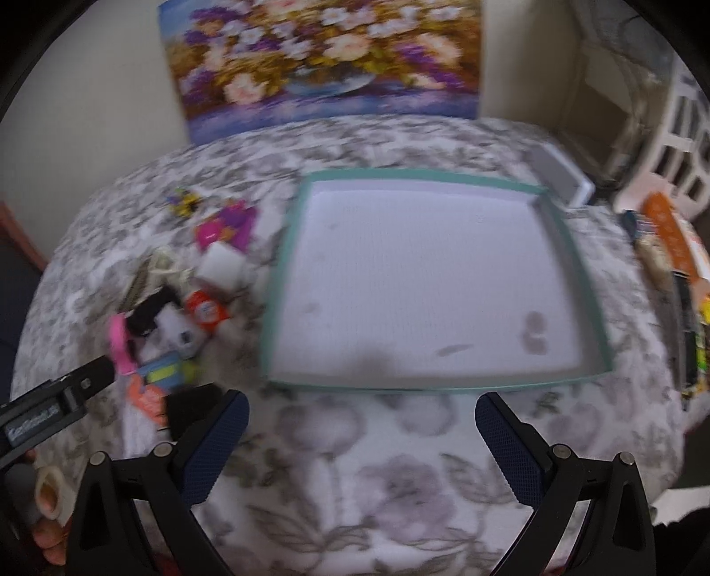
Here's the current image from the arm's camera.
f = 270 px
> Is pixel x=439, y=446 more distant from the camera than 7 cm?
yes
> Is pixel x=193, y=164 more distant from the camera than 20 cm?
yes
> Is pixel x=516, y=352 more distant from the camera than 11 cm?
yes
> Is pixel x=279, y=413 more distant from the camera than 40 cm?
no
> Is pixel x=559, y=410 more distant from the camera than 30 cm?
no
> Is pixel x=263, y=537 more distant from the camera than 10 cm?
yes
